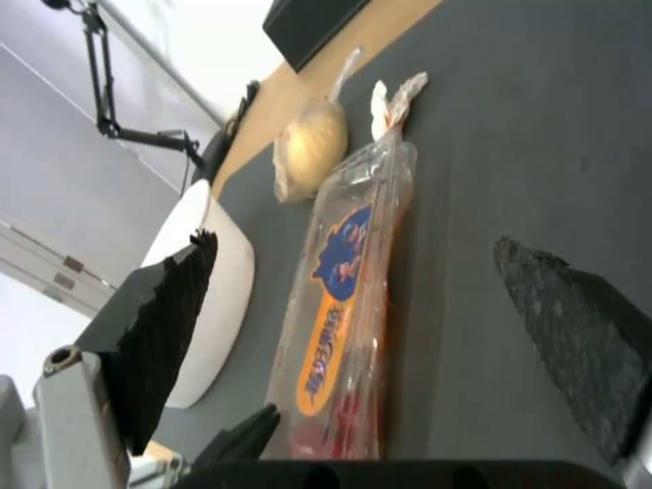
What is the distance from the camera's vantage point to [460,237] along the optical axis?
23.7 centimetres

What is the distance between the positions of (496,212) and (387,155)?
0.297 feet

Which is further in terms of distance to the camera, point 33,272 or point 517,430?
point 33,272

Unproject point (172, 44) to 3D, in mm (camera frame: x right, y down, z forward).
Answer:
(-423, -411, 900)

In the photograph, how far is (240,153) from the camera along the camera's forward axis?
75.1 cm

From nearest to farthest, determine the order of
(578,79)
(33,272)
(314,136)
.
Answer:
(578,79), (314,136), (33,272)

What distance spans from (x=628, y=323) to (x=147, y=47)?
3.645 feet

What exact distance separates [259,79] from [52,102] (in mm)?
726

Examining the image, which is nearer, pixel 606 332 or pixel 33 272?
pixel 606 332

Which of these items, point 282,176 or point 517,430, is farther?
point 282,176

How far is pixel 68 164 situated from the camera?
1.054 metres

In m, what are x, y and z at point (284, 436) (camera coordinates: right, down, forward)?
(-0.028, 0.096, 0.221)

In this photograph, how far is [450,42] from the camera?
337mm

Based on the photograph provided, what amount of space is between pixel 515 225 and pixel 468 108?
106 millimetres

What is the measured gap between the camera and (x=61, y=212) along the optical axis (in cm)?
100.0

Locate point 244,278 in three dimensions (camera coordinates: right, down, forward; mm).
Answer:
(-100, 31, 404)

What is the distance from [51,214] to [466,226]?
118.5cm

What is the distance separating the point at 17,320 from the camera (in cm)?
86.7

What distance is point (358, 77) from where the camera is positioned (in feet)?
1.497

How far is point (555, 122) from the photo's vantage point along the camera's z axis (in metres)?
0.218

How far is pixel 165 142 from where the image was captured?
0.866m

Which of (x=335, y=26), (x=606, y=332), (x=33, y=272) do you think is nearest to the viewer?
(x=606, y=332)

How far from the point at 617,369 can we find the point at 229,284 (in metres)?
0.357
